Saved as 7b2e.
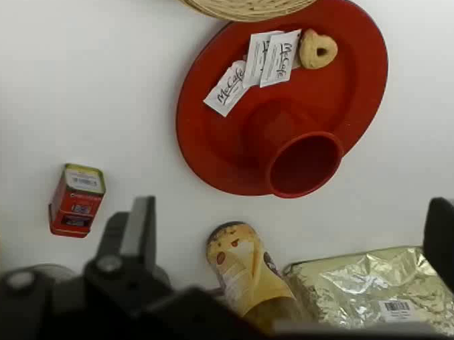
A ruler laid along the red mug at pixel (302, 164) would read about 118 mm.
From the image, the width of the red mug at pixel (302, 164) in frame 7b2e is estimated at 80 mm.
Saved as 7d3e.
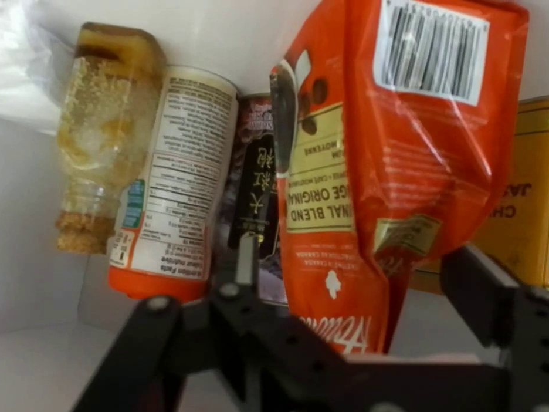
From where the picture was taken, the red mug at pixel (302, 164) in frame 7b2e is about 584 mm away.
